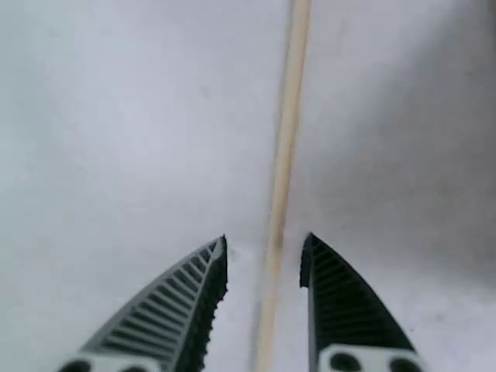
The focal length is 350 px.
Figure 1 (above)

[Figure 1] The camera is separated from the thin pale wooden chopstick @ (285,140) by 0.129 m.
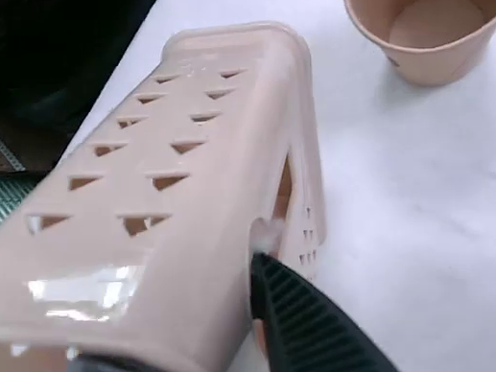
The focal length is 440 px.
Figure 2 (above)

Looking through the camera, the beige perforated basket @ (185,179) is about 0.117 m away.
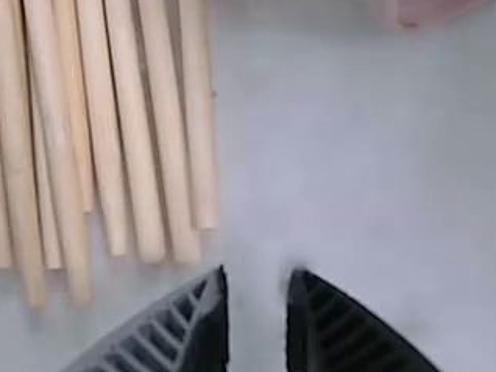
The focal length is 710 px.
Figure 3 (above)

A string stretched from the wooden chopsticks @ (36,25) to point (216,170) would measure 0.053 m.
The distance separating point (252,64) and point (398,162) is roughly 0.041 m.
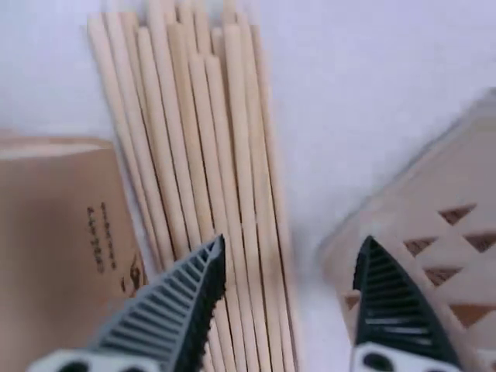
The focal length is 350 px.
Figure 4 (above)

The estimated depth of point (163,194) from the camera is 0.138 m.
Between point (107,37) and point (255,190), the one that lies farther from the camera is point (255,190).
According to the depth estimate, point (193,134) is 0.127 m from the camera.
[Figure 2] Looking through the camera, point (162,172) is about 0.119 m away.
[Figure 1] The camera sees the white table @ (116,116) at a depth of 0.130 m.
